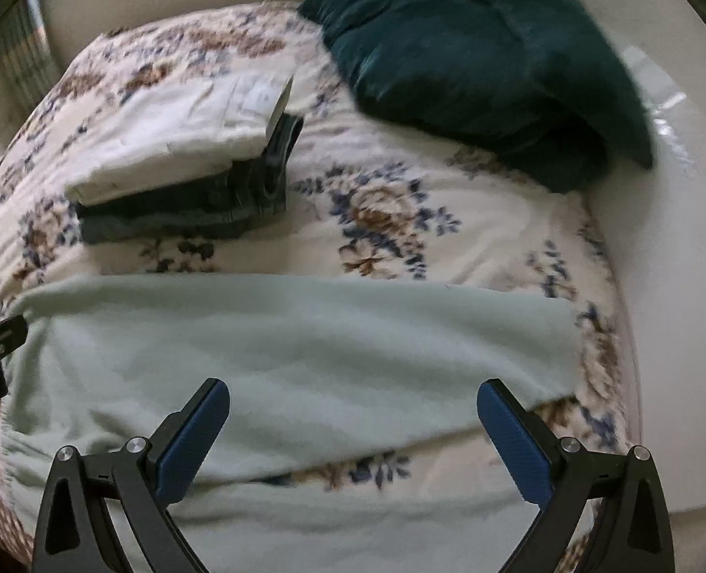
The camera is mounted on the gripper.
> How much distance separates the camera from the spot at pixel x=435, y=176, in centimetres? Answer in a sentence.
The distance from the camera to the spot at pixel x=435, y=176 is 54.0 cm.
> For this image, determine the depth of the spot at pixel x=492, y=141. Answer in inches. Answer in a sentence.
From the lens, the spot at pixel x=492, y=141 is about 24.4 in away.
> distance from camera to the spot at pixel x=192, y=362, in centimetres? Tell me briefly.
The spot at pixel x=192, y=362 sits 30.0 cm from the camera.
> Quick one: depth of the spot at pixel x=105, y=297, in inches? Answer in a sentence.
The range from the camera to the spot at pixel x=105, y=297 is 11.5 in.
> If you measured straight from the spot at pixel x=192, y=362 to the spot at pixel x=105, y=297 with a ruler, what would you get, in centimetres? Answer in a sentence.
The distance separating the spot at pixel x=192, y=362 and the spot at pixel x=105, y=297 is roughly 16.1 cm.
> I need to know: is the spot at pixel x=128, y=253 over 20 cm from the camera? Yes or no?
Yes
